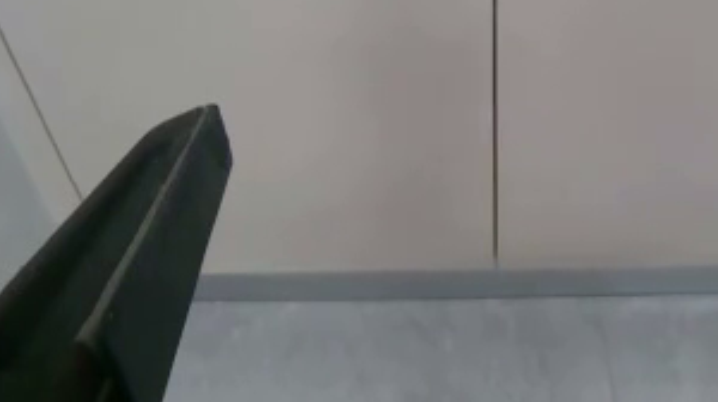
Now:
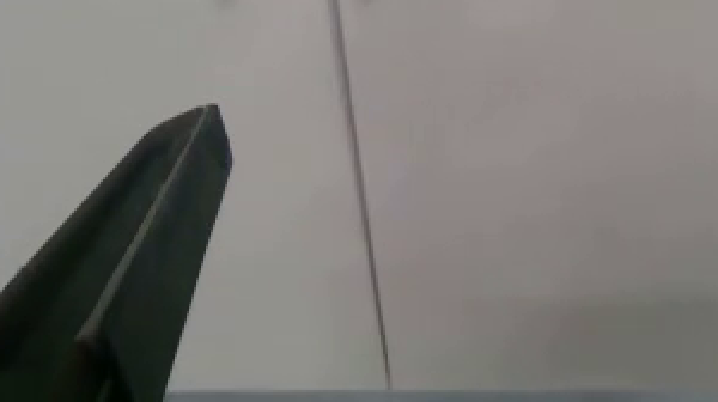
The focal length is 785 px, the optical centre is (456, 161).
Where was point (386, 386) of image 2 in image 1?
[493, 265]
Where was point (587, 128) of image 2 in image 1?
[693, 7]
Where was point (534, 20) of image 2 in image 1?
out of view
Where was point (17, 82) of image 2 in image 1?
out of view
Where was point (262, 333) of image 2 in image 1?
[392, 211]
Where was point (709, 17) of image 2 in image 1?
out of view
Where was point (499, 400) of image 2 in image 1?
[580, 290]
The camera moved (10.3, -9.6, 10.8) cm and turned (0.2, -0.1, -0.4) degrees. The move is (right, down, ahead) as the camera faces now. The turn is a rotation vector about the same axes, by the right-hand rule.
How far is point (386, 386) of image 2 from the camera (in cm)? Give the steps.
In image 1: (493, 265)
Lens distortion: small
Corrected for the turn = (493, 265) rotated by (-0.2, 0.1, 0.4) degrees = (494, 268)
Shift in y = 268 - 386 = -118 px
Pixels from centre = 268 - 161 = 107 px
Depth = (focal length * move down - pixels from centre * move ahead) / shift = (785 * (-9.6) - 107 * 10.8) / (-118) = (-7536 - 1155.6) / (-118) = -8691.6 / (-118) = 73.7 cm
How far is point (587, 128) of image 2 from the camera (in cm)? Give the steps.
In image 1: (693, 7)
Lens distortion: small
Corrected for the turn = (693, 7) rotated by (-0.2, 0.1, 0.4) degrees = (695, 11)
Shift in y = 11 - 128 = -117 px
Pixels from centre = 11 - 161 = -150 px
Depth = (focal length * move down - pixels from centre * move ahead) / shift = (785 * (-9.6) - (-150) * 10.8) / (-117) = (-7536 - (-1620)) / (-117) = -5916 / (-117) = 50.6 cm
